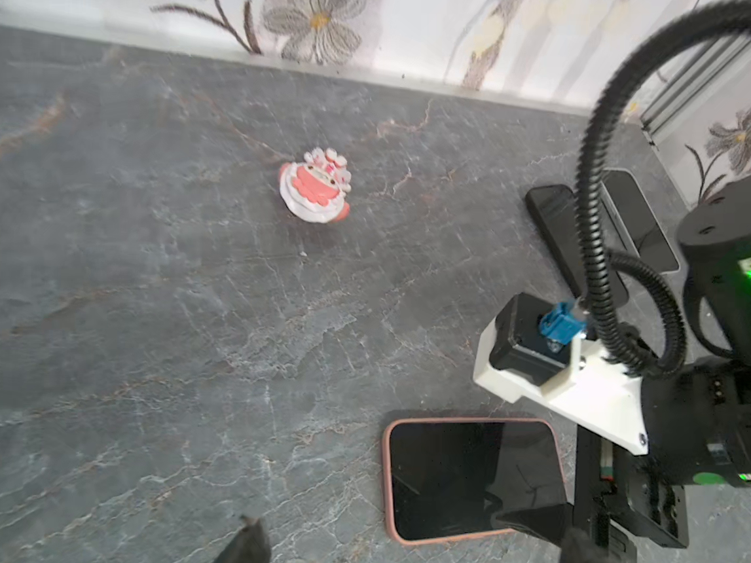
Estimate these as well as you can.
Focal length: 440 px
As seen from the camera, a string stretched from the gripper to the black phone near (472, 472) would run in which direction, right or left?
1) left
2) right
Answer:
2
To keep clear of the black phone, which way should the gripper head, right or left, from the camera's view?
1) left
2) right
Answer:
1
